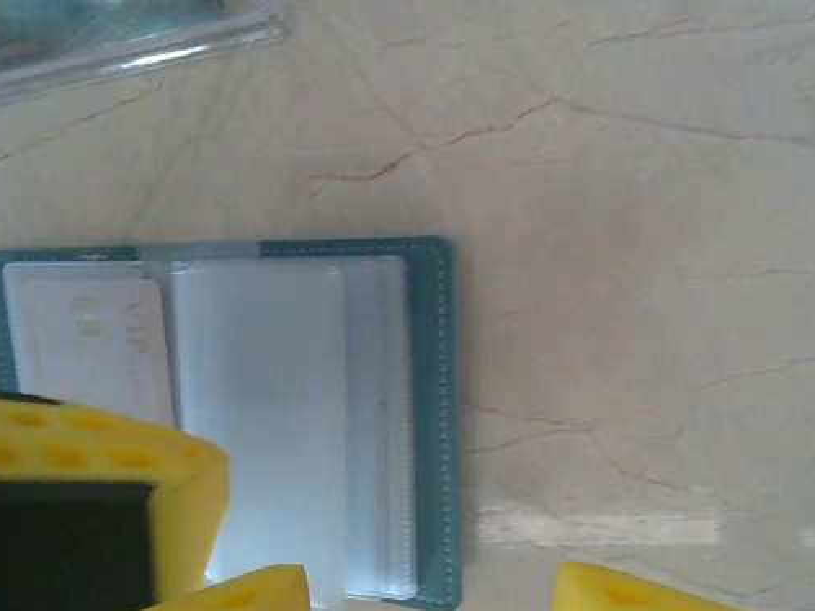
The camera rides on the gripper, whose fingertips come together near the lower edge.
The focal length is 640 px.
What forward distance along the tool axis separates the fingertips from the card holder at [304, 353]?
8.5cm

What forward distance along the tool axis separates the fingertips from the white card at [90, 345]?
10.8cm

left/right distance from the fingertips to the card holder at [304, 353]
3.2cm to the left

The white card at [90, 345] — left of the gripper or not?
yes

